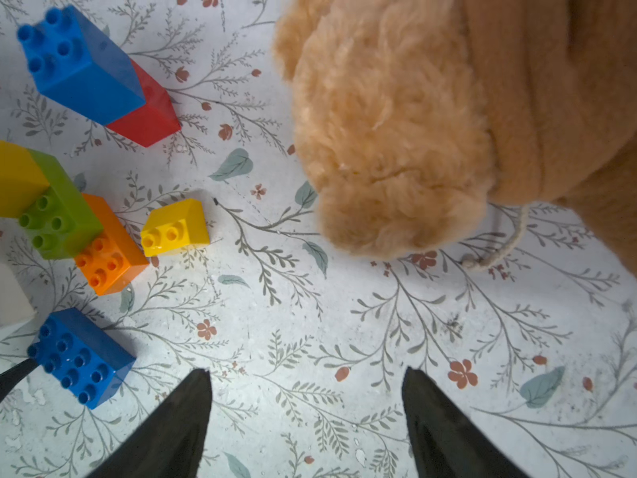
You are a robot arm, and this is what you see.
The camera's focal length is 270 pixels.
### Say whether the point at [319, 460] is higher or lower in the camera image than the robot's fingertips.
Lower.

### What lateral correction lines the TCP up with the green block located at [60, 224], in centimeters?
15.9 cm left.

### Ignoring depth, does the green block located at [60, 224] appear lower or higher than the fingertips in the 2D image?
Higher.

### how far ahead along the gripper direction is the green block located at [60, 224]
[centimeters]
Around 9.1 cm.

